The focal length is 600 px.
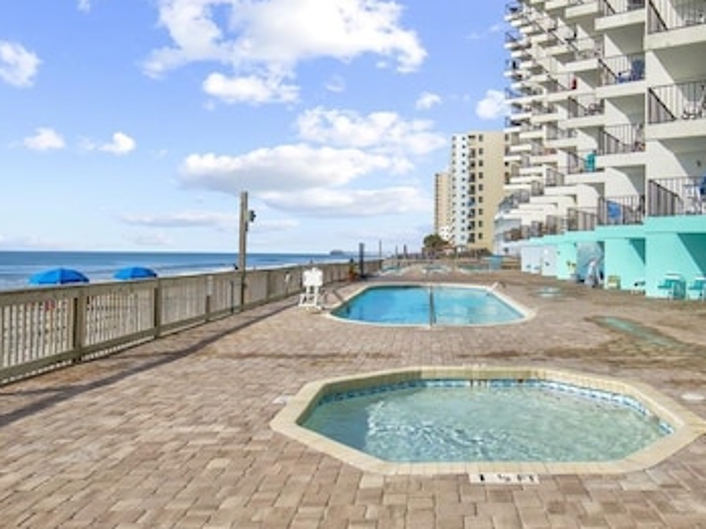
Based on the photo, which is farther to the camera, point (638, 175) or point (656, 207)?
point (638, 175)

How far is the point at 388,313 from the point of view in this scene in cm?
2034

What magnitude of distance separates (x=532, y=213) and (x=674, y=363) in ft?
126

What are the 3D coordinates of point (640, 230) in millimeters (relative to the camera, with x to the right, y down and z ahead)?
(10496, -1246, 20452)

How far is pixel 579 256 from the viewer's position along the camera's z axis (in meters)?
28.2

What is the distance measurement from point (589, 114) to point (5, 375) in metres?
31.4

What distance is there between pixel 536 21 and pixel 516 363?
47.2 metres

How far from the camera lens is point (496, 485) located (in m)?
4.47

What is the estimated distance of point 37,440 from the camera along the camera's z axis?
19.9ft

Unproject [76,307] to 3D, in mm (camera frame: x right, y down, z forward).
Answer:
(-4088, 606, 9953)

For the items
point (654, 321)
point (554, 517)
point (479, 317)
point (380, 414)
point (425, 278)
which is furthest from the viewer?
point (425, 278)

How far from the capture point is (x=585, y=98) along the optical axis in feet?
115

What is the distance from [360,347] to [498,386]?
3086mm

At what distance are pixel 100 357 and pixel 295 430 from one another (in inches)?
215

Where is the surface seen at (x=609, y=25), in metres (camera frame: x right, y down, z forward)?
(11.45, -10.67, 24.64)

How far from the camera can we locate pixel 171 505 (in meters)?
4.44

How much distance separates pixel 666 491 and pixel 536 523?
1.15 meters

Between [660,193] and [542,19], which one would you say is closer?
[660,193]

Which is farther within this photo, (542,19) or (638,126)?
(542,19)

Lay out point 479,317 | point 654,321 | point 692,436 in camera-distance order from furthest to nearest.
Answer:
point 479,317
point 654,321
point 692,436

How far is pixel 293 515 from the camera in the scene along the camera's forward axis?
4145mm

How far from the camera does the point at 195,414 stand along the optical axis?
6.79 m

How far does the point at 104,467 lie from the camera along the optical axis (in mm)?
5293
